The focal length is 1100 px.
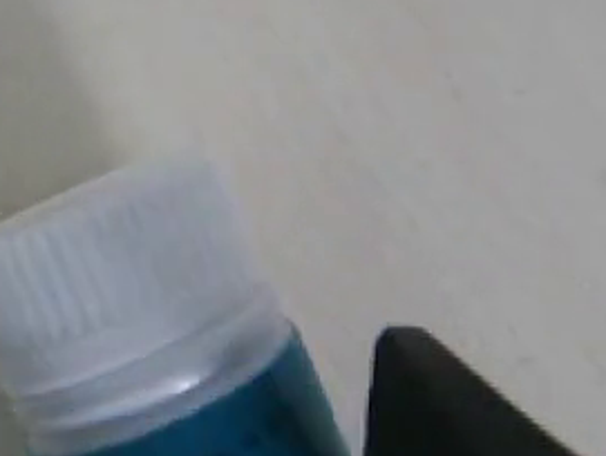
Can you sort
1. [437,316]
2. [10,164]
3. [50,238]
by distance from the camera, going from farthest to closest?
1. [437,316]
2. [10,164]
3. [50,238]

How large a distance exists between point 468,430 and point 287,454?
3.4 cm

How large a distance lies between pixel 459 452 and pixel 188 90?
84mm

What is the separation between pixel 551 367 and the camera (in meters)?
0.187

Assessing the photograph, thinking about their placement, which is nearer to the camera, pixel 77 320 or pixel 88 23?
pixel 77 320

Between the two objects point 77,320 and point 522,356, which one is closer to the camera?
point 77,320

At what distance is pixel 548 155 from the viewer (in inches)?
7.45

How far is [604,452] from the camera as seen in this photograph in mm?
191

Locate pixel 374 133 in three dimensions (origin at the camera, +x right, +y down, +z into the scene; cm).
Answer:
(1.1, -1.5, 17.6)

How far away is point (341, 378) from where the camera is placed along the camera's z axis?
172mm

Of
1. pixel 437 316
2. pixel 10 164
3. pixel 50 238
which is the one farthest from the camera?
pixel 437 316

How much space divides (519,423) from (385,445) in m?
0.017

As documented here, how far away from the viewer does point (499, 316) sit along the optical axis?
0.604 feet

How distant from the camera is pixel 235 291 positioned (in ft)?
0.439

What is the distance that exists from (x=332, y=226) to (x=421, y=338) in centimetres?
5.4

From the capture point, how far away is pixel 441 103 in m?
0.182

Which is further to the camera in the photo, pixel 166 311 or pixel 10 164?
pixel 10 164

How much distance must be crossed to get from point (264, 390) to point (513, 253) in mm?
71

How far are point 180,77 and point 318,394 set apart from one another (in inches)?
2.13

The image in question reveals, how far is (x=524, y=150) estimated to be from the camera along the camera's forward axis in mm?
187

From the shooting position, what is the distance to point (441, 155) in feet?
0.595

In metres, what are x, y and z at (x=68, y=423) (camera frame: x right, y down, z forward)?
(-0.027, 0.023, 0.129)

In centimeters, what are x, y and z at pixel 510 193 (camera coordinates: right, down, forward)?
(3.3, -0.6, 18.6)
